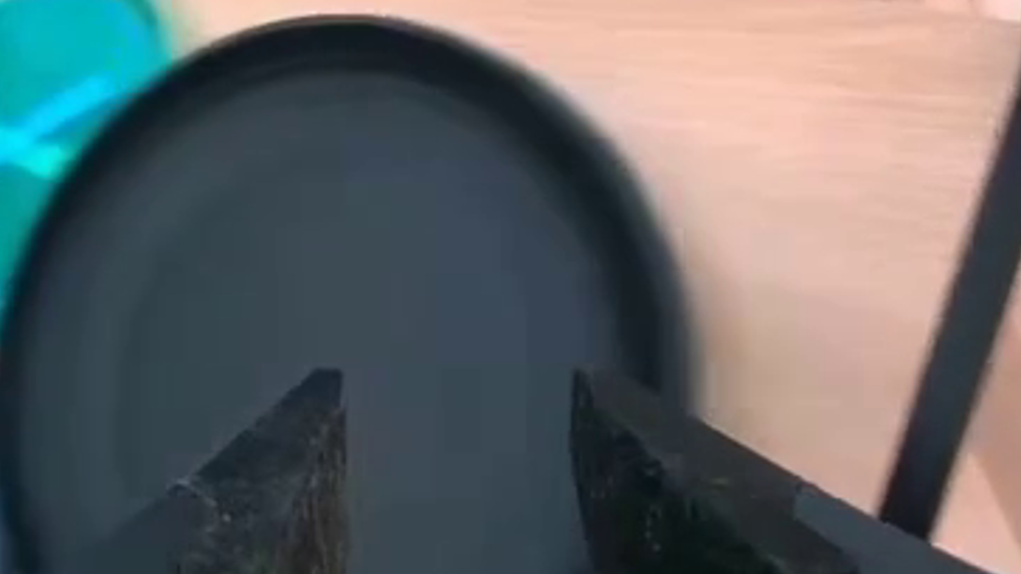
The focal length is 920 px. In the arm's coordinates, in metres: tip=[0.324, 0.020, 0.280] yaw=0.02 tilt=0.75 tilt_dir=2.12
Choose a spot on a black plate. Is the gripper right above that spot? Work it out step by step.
Black plate: at (350, 209)
Going straight down, the gripper lands at: (719, 465)
Error right in the picture: about -0.080 m
Error up in the picture: about 0.069 m
Picture right, in the arm's axes = (cos(yaw), sin(yaw)) = (cos(0.02), sin(0.02)) = (1.000, 0.020)
Picture up, in the arm's axes = (-sin(yaw), cos(yaw)) = (-0.020, 1.000)
Move = error right * picture right + error up * picture up = -0.080 * (1.000, 0.020) + 0.069 * (-0.020, 1.000) = (-0.081, 0.067) m
Target = tip + move = (0.324, 0.020) + (-0.081, 0.067) = (0.243, 0.087) m
Length of the move = sqrt((-0.081)^2 + 0.067^2) = 0.105 m
Lined up (within 0.02 m)? 0.105 >= 0.02, so no
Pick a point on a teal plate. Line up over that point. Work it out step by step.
Teal plate: at (26, 52)
Going straight down, the gripper lands at: (719, 465)
Error right in the picture: about -0.219 m
Error up in the picture: about 0.150 m
Picture right, in the arm's axes = (cos(yaw), sin(yaw)) = (cos(0.02), sin(0.02)) = (1.000, 0.020)
Picture up, in the arm's axes = (-sin(yaw), cos(yaw)) = (-0.020, 1.000)
Move = error right * picture right + error up * picture up = -0.219 * (1.000, 0.020) + 0.150 * (-0.020, 1.000) = (-0.222, 0.146) m
Target = tip + move = (0.324, 0.020) + (-0.222, 0.146) = (0.102, 0.166) m
Length of the move = sqrt((-0.222)^2 + 0.146^2) = 0.266 m
Lined up already (within 0.02 m)? 0.266 >= 0.02, so no
